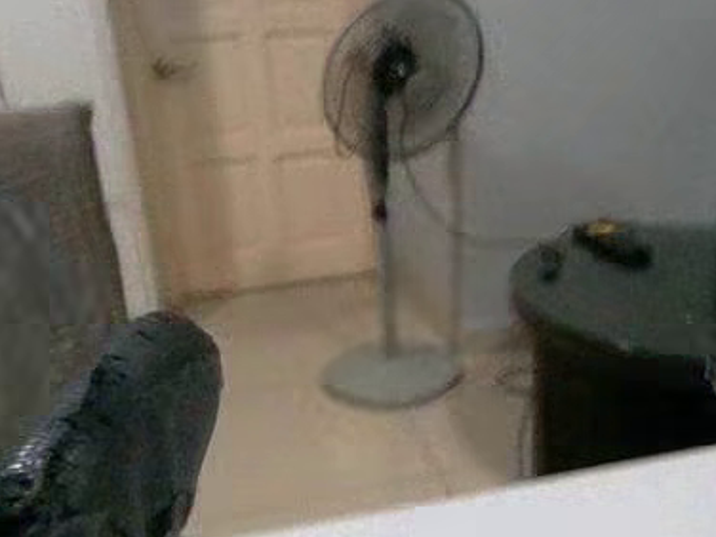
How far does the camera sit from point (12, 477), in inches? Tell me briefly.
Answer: From the viewpoint of this photo, point (12, 477) is 2.5 inches away.
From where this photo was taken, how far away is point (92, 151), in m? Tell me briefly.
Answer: Relative to the camera, point (92, 151) sits at a depth of 0.909 metres.
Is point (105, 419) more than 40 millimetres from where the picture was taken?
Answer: yes
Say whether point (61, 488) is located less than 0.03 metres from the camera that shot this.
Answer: no
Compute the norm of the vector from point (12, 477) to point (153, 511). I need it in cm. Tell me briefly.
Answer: Measured in 3D, the distance from point (12, 477) to point (153, 511) is 1.8 centimetres.
